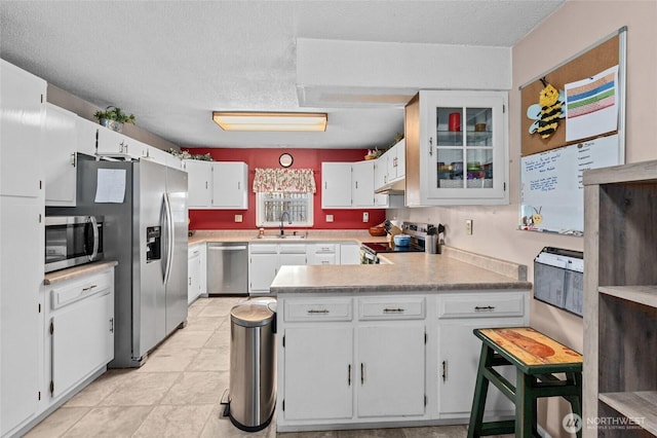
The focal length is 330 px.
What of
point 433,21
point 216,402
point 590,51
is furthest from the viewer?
point 216,402

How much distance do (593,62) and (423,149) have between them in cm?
95

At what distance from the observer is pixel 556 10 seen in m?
1.77

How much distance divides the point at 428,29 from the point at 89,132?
272 centimetres

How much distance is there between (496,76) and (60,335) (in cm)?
331

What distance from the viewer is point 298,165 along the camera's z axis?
5.52 meters

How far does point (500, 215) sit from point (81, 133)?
3.25 m

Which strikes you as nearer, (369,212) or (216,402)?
(216,402)

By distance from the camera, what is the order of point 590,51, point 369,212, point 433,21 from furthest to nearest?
point 369,212 → point 433,21 → point 590,51

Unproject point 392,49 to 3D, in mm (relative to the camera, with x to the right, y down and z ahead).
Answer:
(417, -1099, 2152)

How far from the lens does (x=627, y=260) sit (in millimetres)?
1012

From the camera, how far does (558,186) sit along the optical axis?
1717 millimetres

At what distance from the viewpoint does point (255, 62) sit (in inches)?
94.4

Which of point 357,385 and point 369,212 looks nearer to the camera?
point 357,385

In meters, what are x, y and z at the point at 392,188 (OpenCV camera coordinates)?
(0.70, -0.33, 3.61)

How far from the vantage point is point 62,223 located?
226 centimetres

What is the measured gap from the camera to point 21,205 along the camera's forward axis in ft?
6.00

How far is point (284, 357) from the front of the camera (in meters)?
1.87

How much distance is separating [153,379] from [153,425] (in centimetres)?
62

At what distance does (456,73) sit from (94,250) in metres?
2.97

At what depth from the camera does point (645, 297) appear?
87cm

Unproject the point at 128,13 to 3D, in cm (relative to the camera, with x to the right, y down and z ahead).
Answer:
(-111, -114, 185)

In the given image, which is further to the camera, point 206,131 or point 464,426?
point 206,131
